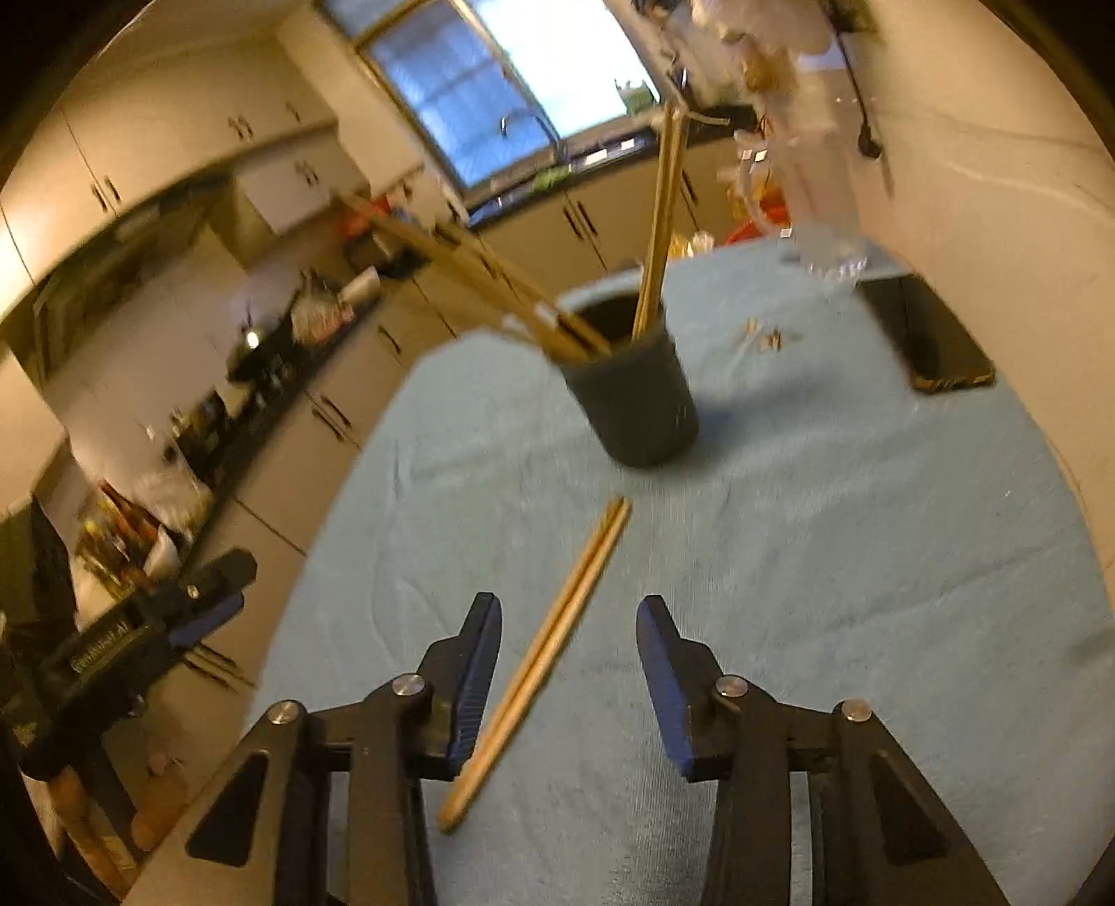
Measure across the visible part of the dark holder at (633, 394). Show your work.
Physical size ≈ 12.1 cm
Edges: (589, 303), (670, 459)
Size in the image = sqrt((670 - 589)^2 + (459 - 303)^2) = 176 px
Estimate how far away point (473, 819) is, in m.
0.185
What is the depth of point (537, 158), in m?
1.549
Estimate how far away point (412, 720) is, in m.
0.071
